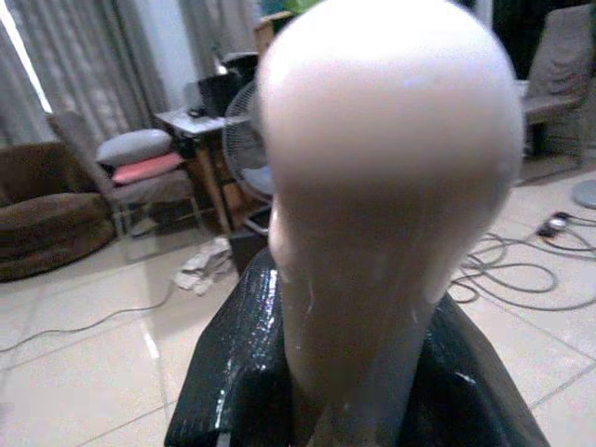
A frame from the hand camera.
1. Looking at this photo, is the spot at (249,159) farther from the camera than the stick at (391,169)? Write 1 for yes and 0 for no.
1
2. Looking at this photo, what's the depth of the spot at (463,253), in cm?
About 6.2 centimeters.
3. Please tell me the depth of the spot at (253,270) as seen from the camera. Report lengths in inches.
Its depth is about 2.8 inches.
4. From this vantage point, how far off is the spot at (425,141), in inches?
It's roughly 2.0 inches from the lens.
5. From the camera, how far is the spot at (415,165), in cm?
Close to 5.1 centimeters.
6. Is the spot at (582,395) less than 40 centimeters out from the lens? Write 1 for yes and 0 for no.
0
